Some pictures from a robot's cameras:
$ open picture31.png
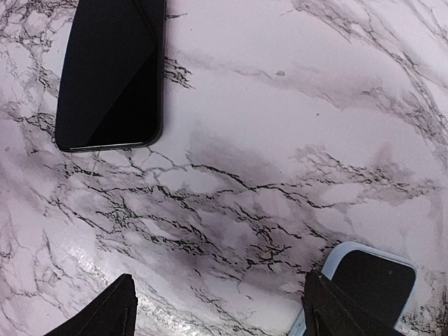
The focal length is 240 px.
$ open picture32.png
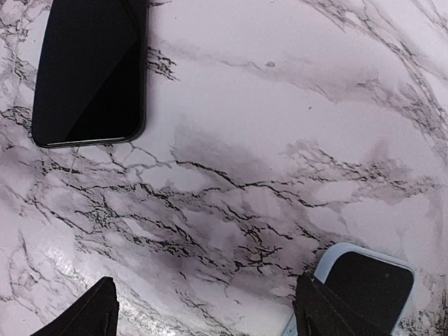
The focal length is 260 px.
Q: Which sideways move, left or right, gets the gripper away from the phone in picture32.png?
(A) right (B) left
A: (A) right
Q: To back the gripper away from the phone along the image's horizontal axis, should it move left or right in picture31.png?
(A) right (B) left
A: (A) right
